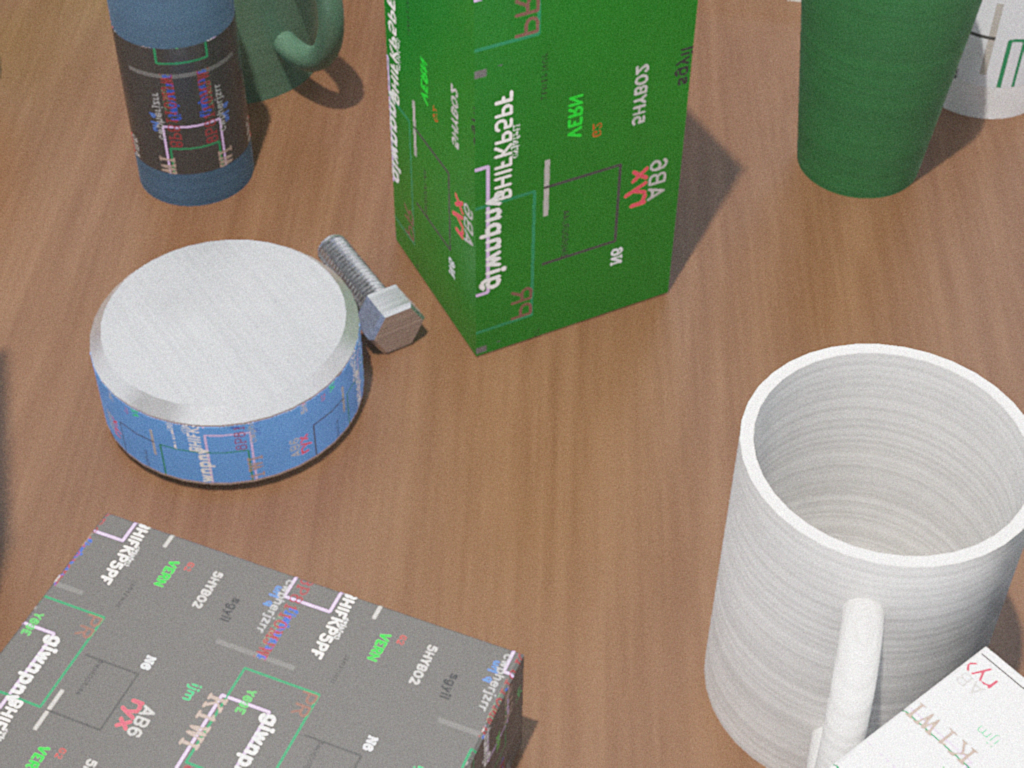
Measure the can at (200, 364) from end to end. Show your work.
Actual size ≈ 8.2 cm
Endpoints: (96, 378), (361, 345)
Size in the image = √((361 − 96)² + (378 − 345)²) = 267 px
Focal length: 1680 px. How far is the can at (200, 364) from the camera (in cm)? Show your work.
Depth = focal length × actual size / size in the image = 1680 × 8.2 / 267 = 51.6 cm
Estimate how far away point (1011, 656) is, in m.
0.49
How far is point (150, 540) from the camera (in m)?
0.46
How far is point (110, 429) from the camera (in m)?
0.54
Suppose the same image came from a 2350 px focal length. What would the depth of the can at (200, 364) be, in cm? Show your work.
Depth = focal length × actual size / size in the image = 2350 × 8.2 / 267 = 72.2 cm
